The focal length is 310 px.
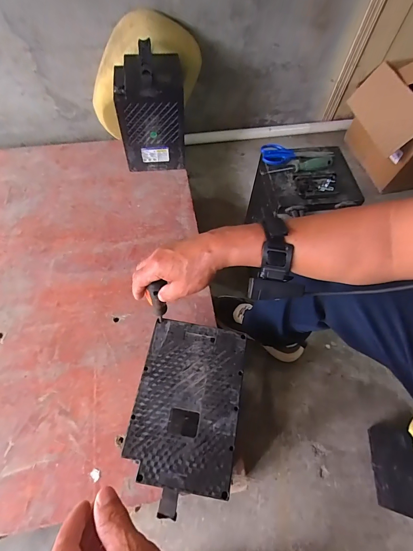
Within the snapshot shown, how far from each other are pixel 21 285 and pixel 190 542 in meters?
0.691

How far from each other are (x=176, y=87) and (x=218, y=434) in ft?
2.594

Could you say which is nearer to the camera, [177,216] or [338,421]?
[338,421]

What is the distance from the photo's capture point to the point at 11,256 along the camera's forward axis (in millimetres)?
801

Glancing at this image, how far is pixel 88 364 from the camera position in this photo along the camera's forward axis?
69.0cm

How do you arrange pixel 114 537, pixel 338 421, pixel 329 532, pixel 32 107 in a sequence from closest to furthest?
pixel 114 537, pixel 329 532, pixel 338 421, pixel 32 107

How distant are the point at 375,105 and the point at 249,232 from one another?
1.089 m

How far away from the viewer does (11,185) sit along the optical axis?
90.0cm

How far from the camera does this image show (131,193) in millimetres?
915

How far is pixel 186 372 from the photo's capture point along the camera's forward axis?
1.789ft

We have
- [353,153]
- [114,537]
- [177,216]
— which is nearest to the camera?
[114,537]

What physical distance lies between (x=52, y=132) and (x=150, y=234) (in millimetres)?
581

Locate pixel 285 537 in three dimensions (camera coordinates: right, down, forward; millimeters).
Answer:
(167, 556, 650)

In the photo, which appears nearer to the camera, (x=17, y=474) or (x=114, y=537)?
(x=114, y=537)

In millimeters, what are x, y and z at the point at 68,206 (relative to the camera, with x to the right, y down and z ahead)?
(-401, -200, 886)

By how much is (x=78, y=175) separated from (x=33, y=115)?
0.282 meters

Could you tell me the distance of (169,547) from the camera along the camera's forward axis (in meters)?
0.627

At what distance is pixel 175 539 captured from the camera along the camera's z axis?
631 mm

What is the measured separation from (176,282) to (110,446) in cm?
42.5

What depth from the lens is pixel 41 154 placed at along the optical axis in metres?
0.956

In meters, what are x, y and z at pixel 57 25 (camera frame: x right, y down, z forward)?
(-0.384, -0.646, 0.791)

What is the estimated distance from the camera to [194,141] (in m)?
1.171

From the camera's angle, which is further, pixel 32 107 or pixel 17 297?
pixel 32 107
